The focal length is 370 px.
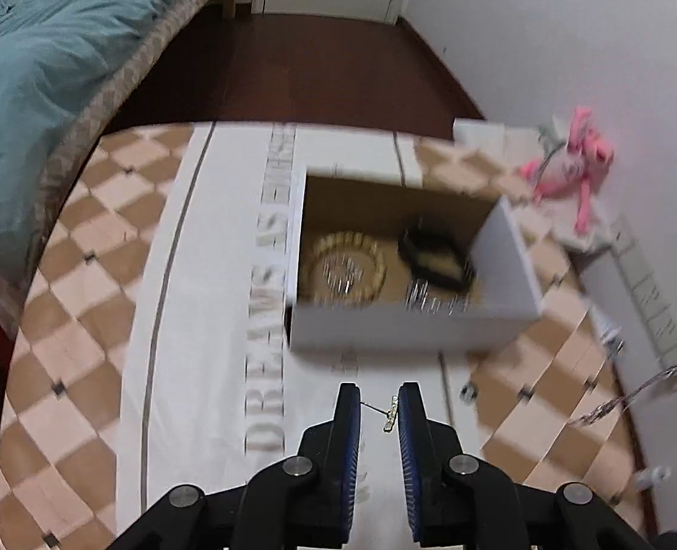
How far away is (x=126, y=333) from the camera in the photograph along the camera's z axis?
25.3 centimetres

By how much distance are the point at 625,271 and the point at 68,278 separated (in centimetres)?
102.3

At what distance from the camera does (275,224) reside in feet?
1.099

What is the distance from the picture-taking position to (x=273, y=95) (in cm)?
127.3

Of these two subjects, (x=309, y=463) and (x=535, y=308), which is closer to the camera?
(x=309, y=463)

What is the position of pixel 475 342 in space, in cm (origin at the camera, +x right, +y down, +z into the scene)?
(10.6, 5.2, 27.1)

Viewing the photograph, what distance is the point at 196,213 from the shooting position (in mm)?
329

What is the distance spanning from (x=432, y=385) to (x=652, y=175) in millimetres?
776

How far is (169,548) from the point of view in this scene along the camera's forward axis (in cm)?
4.8

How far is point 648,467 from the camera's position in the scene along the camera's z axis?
55.8 centimetres

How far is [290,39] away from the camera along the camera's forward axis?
162.9 cm

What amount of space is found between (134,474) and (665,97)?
41.75 inches

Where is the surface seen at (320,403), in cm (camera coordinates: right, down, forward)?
(-1.4, 9.0, 24.9)

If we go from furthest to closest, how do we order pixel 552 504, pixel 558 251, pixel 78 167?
pixel 78 167
pixel 558 251
pixel 552 504

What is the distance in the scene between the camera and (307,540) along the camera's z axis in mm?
62

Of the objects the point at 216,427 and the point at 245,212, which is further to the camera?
the point at 245,212

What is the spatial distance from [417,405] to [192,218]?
0.930ft
